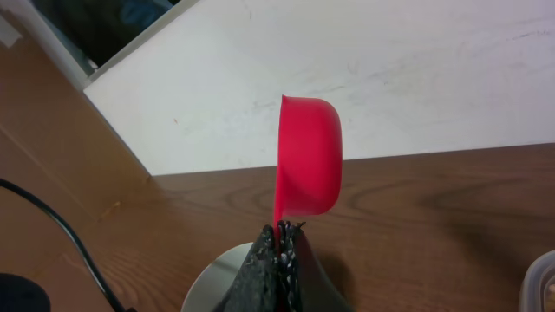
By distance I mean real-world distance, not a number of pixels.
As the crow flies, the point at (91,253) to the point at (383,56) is 80 centimeters.
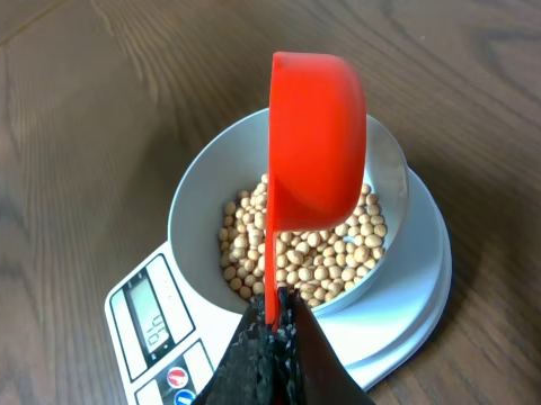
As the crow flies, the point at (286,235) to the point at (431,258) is 7 centimeters.
